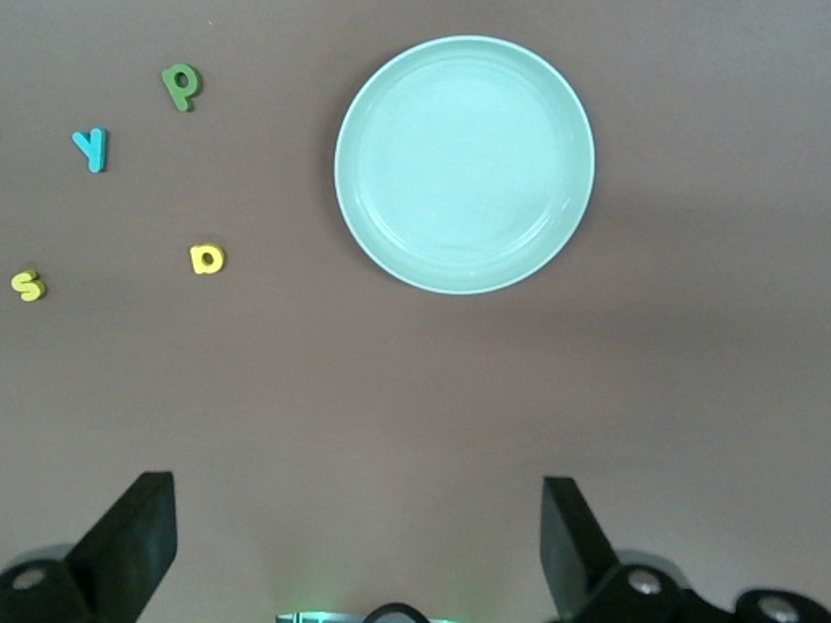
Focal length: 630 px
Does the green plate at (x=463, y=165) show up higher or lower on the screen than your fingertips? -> higher
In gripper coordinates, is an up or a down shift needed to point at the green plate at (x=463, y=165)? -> up
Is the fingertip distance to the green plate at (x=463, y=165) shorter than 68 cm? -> yes
